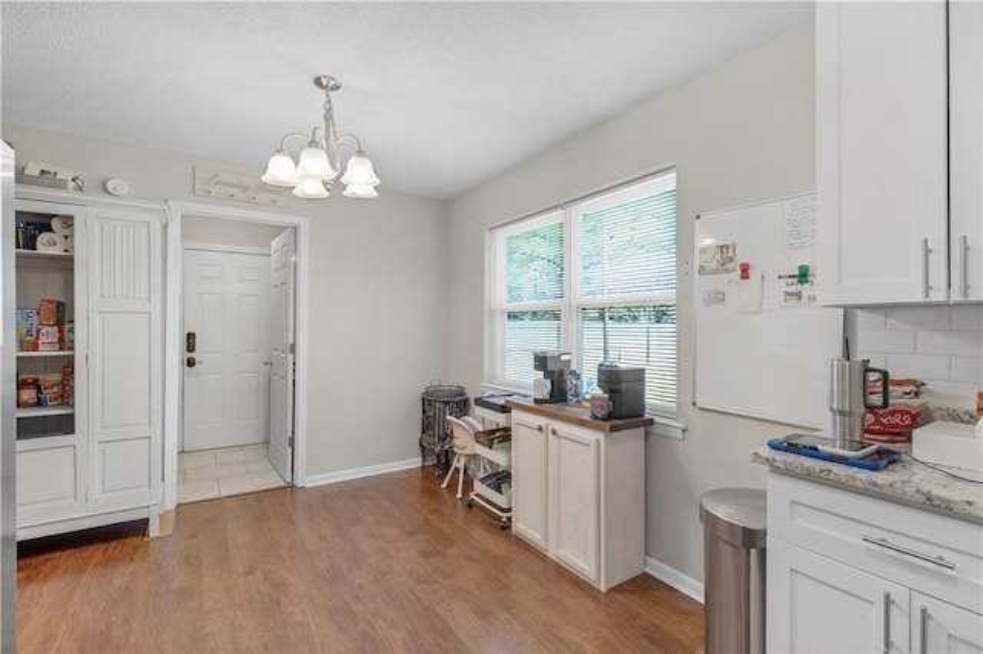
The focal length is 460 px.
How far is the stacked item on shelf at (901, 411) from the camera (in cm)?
156.1
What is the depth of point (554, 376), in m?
2.99
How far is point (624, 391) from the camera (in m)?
2.44
